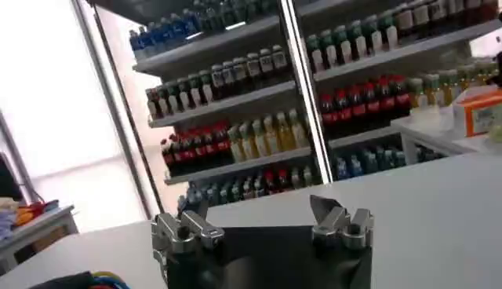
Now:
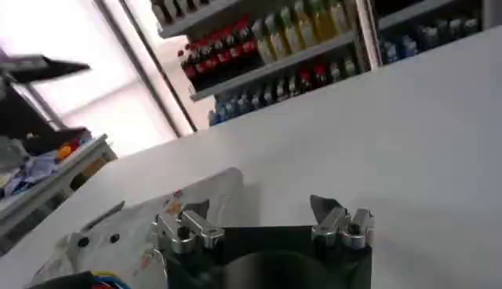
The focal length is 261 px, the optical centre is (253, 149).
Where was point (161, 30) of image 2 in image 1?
[151, 120]
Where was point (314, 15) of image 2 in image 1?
[280, 129]
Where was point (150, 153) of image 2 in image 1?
[107, 233]
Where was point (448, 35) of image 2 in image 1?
[384, 161]
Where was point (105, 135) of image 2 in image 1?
[72, 206]
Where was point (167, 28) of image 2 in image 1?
[156, 120]
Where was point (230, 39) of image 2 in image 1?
[208, 137]
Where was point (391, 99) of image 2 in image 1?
[299, 217]
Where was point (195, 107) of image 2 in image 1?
[167, 190]
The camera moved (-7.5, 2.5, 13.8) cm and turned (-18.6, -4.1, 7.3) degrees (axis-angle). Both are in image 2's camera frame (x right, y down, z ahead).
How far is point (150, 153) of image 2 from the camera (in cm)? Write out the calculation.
In image 1: (107, 233)
Lens distortion: small
Without the rotation = (107, 233) rotated by (18.6, 4.1, -7.3) degrees = (144, 159)
Parallax in x = 144 - 150 = -6 px, too small to triangulate
Depth by eye ~ 68.6 cm
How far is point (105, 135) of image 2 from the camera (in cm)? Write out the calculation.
In image 1: (72, 206)
Lens distortion: small
Without the rotation = (72, 206) rotated by (18.6, 4.1, -7.3) degrees = (106, 140)
Parallax in y = 140 - 135 = 5 px, too small to triangulate
Depth by eye ~ 127.4 cm
